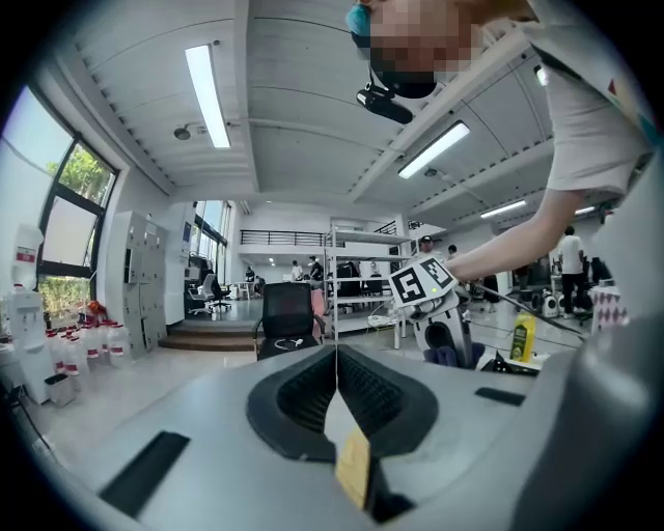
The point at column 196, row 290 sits 283 centimetres from the camera.
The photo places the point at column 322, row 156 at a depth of 215 centimetres.
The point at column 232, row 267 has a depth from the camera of 563 centimetres.
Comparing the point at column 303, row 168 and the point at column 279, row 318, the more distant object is the point at column 303, row 168.
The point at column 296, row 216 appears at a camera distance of 630 centimetres.
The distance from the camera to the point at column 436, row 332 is 23 centimetres.
